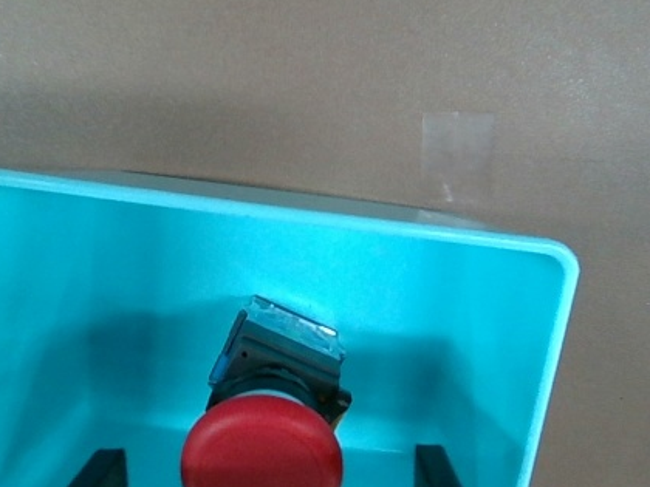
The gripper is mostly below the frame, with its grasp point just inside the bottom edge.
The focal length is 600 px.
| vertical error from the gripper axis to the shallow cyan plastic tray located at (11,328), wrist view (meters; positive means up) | 0.038 |
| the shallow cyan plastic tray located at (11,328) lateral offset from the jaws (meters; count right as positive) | -0.072 |
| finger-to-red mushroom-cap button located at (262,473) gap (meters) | 0.010 |
